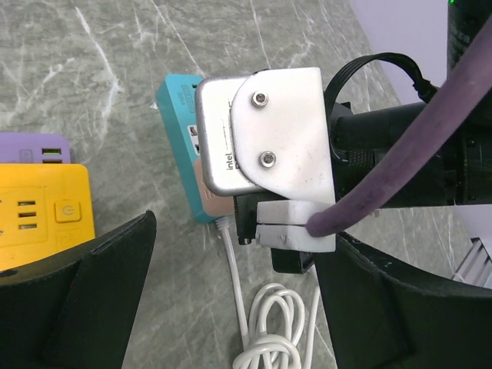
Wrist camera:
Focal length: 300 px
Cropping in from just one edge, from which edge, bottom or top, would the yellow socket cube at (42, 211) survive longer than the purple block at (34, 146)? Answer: Top.
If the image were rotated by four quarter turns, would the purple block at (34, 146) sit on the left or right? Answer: Left.
